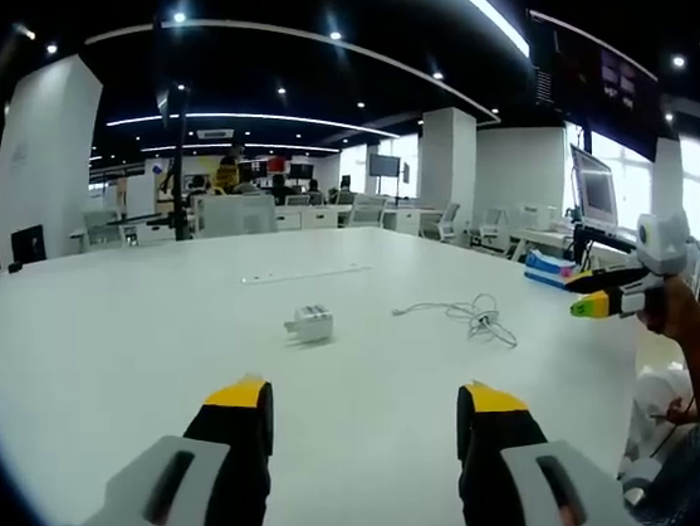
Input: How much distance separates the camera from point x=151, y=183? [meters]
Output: 1.75
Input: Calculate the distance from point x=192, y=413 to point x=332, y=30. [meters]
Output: 2.92
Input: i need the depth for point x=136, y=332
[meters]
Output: 0.27
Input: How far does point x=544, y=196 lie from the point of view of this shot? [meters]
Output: 3.49
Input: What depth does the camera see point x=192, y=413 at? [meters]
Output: 0.17
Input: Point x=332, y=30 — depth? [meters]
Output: 1.86
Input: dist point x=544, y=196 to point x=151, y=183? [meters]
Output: 5.30
